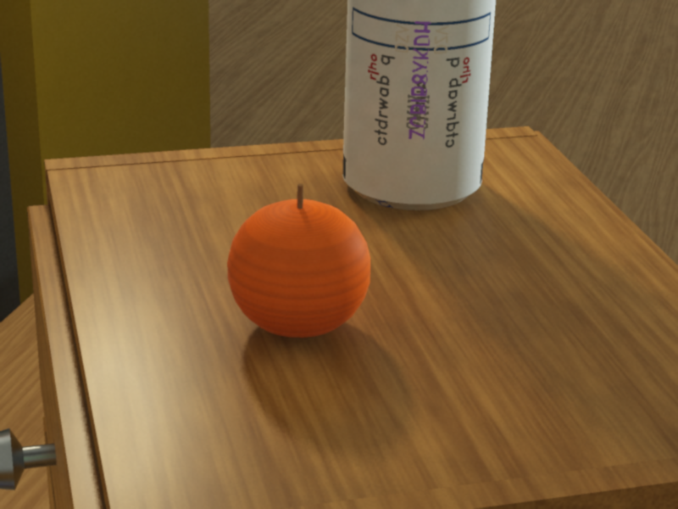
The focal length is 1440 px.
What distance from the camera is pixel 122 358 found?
0.585m

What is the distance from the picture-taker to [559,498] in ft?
1.658

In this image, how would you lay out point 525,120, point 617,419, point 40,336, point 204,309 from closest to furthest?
1. point 617,419
2. point 204,309
3. point 40,336
4. point 525,120

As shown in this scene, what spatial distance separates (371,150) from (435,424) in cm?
20.4

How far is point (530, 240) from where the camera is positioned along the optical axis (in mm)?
696

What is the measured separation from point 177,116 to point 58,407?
1.618m

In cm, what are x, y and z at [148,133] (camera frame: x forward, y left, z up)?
(207.5, 27.4, 17.4)

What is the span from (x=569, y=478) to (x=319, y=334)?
12.9 cm

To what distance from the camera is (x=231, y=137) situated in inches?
144.27

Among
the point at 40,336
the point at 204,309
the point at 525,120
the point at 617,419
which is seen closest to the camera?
the point at 617,419

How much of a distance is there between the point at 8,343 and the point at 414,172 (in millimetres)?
792

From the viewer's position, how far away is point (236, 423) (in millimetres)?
543

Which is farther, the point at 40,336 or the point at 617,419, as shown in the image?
the point at 40,336

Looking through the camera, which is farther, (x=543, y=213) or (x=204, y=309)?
(x=543, y=213)

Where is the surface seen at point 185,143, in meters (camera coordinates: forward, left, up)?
(2.216, 0.237, 0.170)

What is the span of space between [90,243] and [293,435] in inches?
7.49

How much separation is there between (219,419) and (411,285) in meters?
0.139

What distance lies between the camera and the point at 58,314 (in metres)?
0.650

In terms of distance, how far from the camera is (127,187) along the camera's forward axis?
74.1 centimetres

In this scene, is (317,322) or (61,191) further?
(61,191)

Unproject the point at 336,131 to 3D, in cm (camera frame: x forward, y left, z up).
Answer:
(372.1, 0.5, 31.7)

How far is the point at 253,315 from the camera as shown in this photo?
0.586m

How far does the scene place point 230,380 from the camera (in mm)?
571
